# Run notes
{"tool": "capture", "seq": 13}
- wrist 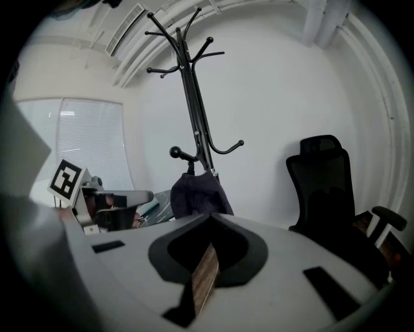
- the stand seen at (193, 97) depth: 10.4 inches
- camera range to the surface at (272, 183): 29.6 inches
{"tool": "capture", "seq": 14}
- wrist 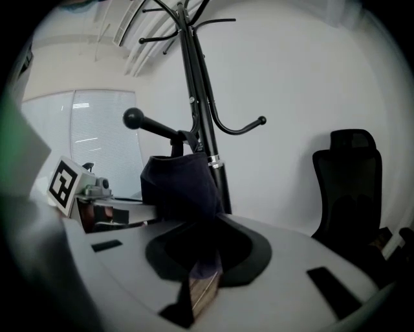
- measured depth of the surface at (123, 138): 47.8 inches
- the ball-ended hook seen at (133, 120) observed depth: 2.9 inches
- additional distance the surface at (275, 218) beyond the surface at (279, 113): 5.8 inches
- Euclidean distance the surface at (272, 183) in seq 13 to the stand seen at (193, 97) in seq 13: 33.7 inches
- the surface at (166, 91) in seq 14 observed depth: 44.9 inches
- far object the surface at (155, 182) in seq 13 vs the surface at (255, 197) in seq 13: The surface at (155, 182) in seq 13
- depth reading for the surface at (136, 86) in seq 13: 54.9 inches
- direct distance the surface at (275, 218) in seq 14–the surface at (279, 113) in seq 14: 32.9 inches
